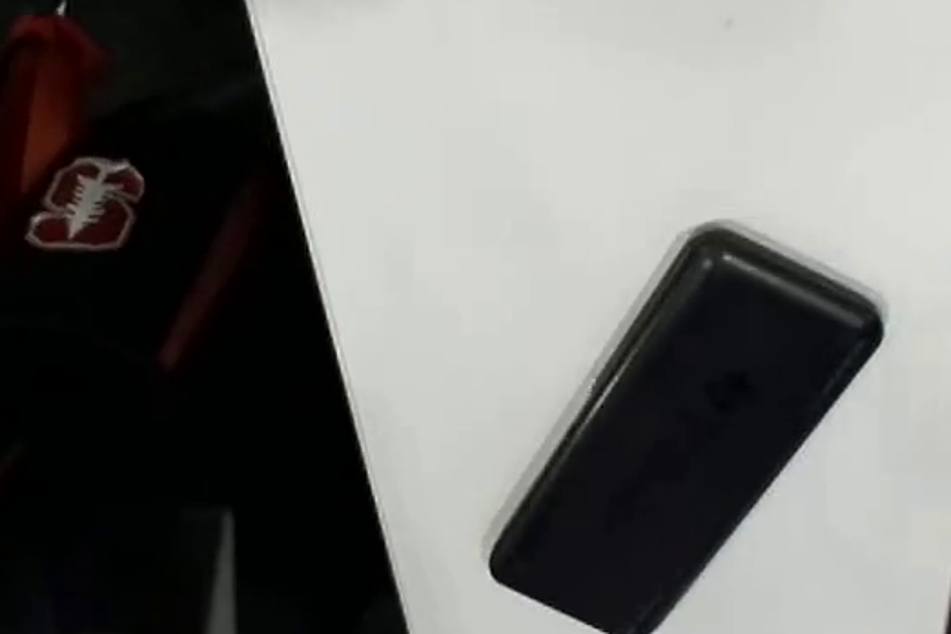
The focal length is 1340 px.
> Determine whether the cover is narrower than 0.06 m. Reply YES or NO.
NO
